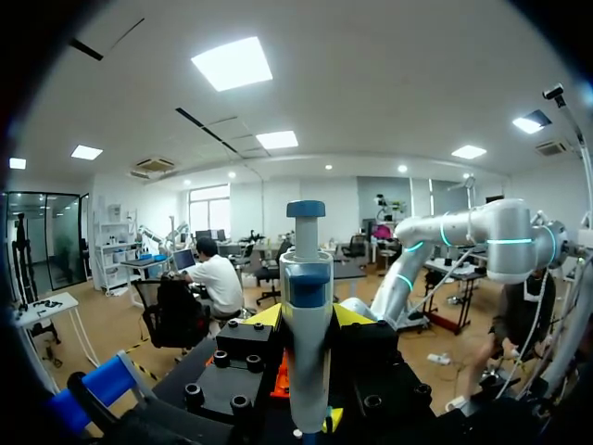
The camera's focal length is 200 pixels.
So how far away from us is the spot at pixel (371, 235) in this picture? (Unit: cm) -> About 500.4 cm.
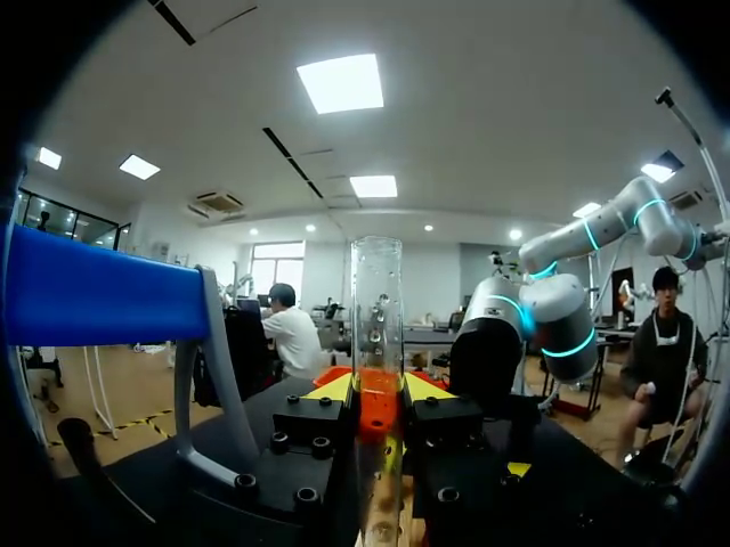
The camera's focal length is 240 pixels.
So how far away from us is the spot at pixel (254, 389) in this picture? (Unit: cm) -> About 100.8 cm.
